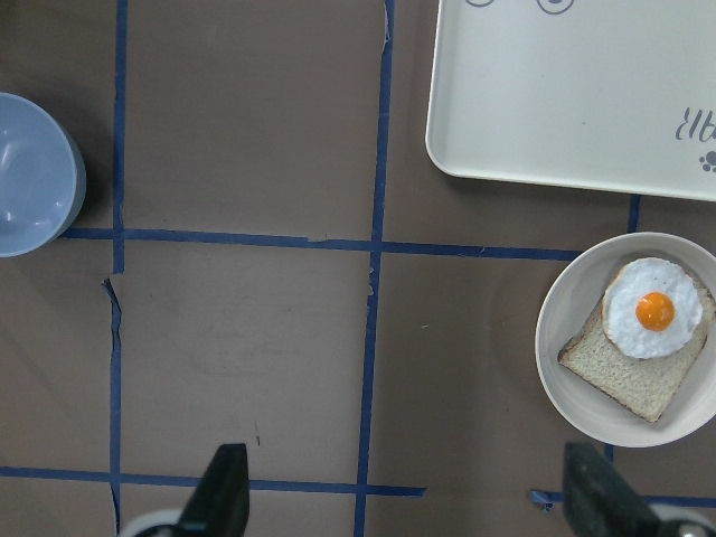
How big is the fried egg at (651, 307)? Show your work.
Actual span ≈ 9.0 cm
Edge pixels: (615, 344), (686, 274)
Apparent span = √((686 − 615)² + (344 − 274)²) = 100 px
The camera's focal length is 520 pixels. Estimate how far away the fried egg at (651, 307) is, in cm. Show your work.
Depth = focal length × actual span ÷ apparent span = 520 × 9.0 ÷ 100 = 46.8 cm
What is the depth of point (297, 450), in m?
0.50
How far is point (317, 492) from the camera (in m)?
0.51
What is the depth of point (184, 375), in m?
0.50
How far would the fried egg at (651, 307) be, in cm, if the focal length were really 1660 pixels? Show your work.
Depth = focal length × actual span ÷ apparent span = 1660 × 9.0 ÷ 100 = 149.4 cm
